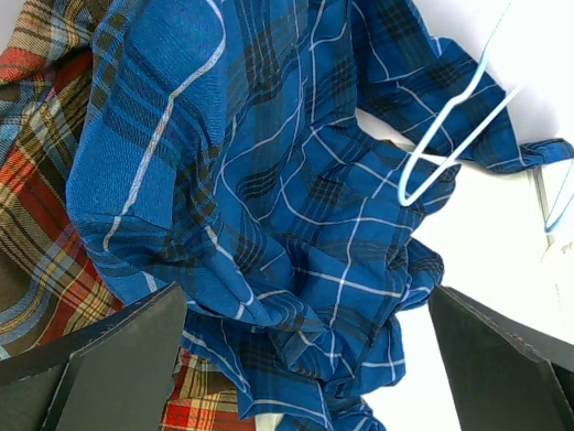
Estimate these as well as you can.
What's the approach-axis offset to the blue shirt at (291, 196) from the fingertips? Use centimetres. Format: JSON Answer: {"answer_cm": 30.2}
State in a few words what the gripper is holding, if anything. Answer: Nothing; its fingers are open
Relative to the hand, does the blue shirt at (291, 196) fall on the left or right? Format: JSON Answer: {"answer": "left"}
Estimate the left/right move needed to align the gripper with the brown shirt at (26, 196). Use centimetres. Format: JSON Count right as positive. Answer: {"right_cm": -14.6}
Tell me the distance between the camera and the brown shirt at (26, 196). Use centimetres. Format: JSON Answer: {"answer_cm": 21.8}
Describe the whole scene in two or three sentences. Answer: A crumpled blue plaid cloth with white and dark lines lies across a white surface, next to a brown, red and yellow plaid cloth on the left. Thin white cord-like strands hang at the upper right. Two dark gripper fingers reach in from the bottom corners.
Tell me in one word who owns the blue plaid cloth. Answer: Unknown
